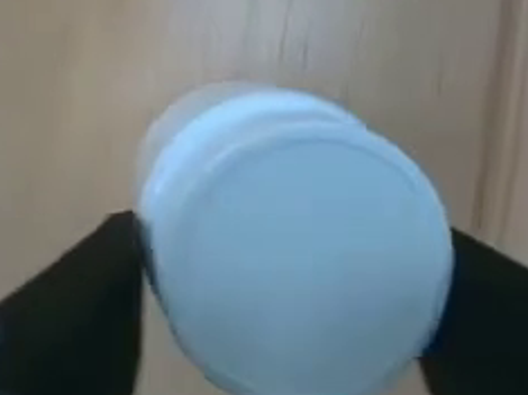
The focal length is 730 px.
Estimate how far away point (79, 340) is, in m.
0.069
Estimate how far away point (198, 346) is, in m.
0.086
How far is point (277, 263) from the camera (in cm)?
8.7
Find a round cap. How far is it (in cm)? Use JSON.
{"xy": [302, 250], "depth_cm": 8.7}
